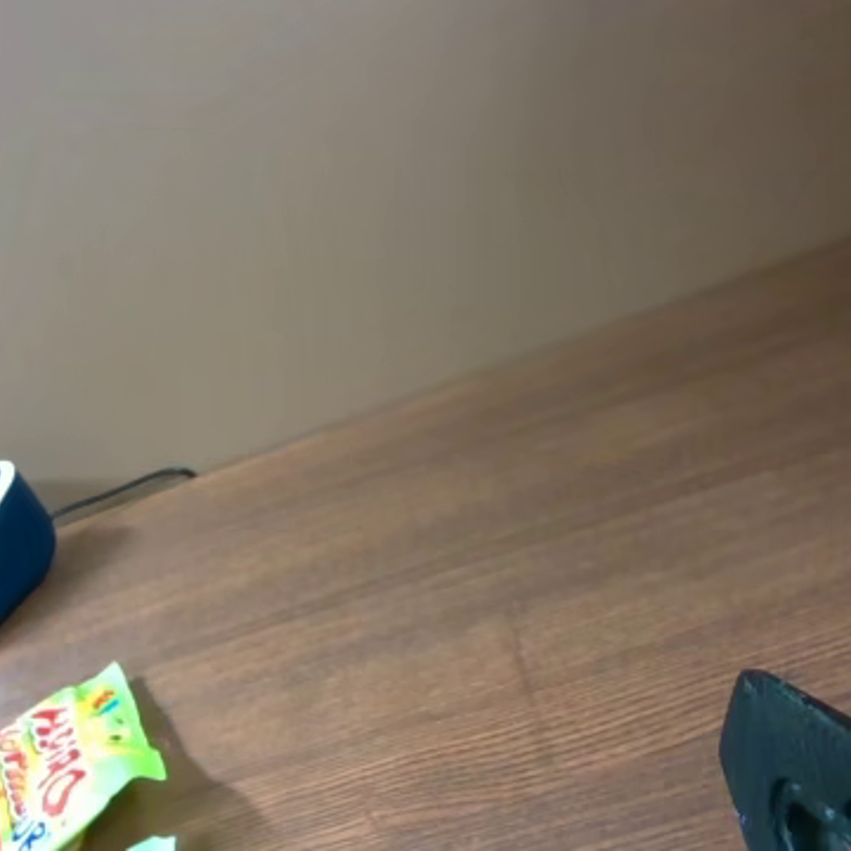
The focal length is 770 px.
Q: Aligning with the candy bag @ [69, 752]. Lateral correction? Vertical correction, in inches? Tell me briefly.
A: Adjust 5.1 in to the left and 8.1 in down.
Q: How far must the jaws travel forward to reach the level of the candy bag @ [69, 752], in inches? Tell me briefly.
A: 7.0 in.
